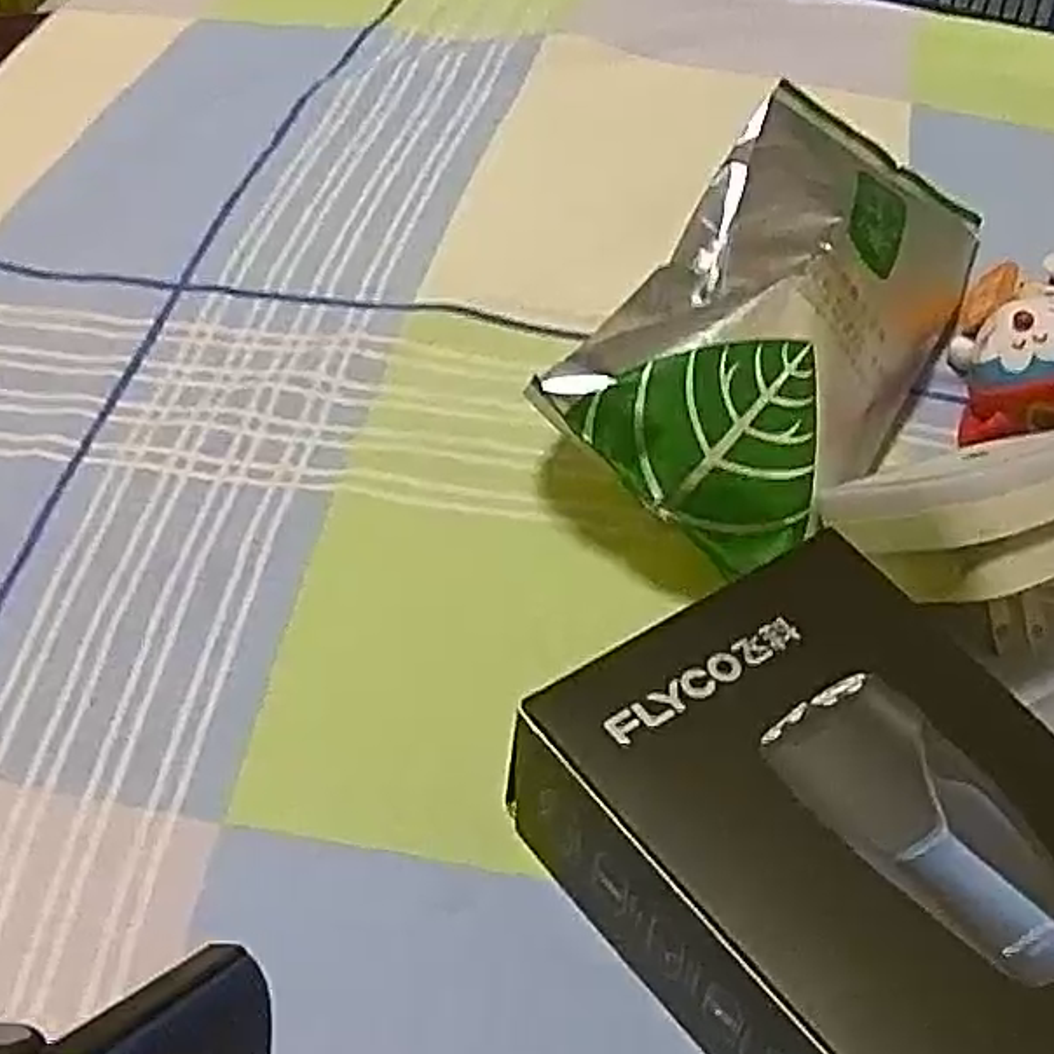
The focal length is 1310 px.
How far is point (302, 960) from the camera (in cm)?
24.2
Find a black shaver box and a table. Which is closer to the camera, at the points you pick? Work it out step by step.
Black shaver box: pixel (873, 882), depth ≈ 21.9 cm
Table: pixel (70, 620), depth ≈ 28.3 cm
Compare the depths: 21.9 < 28.3
Answer: black shaver box
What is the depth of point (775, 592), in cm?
25.6
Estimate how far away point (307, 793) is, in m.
0.265
